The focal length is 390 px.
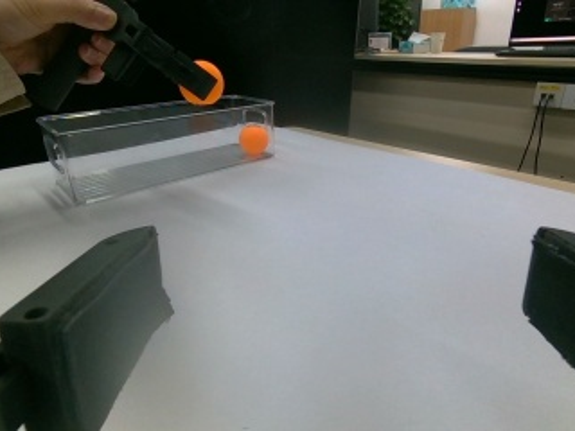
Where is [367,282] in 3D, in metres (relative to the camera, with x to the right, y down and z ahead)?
(0.053, 0.045, 0.255)

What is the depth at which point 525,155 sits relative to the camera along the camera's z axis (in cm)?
140.2

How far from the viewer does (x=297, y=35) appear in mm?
1050

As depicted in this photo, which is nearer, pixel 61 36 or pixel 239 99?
pixel 61 36

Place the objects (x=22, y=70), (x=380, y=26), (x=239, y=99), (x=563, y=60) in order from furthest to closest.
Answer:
1. (x=380, y=26)
2. (x=563, y=60)
3. (x=239, y=99)
4. (x=22, y=70)

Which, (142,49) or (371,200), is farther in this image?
(371,200)

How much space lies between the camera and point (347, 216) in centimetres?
35.1

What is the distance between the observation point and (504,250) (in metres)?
0.285

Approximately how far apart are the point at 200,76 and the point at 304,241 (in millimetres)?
167

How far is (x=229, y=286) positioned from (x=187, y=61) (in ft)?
0.638

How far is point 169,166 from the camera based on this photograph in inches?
17.22

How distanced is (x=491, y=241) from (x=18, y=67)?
0.410 meters

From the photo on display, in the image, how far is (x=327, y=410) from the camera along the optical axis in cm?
17.0

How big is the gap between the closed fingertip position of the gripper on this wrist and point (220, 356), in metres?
0.122

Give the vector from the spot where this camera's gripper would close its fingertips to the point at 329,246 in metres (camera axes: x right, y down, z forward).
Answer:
(0.019, 0.016, 0.189)

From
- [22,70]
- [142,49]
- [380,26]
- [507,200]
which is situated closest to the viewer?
[142,49]

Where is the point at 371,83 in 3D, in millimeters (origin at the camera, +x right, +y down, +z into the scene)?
(393, -618, 1808)

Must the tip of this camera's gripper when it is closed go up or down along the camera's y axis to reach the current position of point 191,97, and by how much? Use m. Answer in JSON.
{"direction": "up", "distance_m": 0.113}

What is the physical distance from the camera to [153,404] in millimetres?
178

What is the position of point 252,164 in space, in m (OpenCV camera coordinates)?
(-0.044, -0.066, 0.503)

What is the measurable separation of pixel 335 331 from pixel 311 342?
0.051 feet

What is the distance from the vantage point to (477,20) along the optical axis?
6.216ft

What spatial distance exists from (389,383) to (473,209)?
8.98 inches

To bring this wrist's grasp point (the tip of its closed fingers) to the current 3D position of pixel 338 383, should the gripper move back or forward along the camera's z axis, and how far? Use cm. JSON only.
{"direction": "forward", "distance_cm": 7.1}

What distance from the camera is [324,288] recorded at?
252 mm

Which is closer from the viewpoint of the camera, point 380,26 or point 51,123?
point 51,123

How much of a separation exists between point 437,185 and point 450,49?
72.88 inches
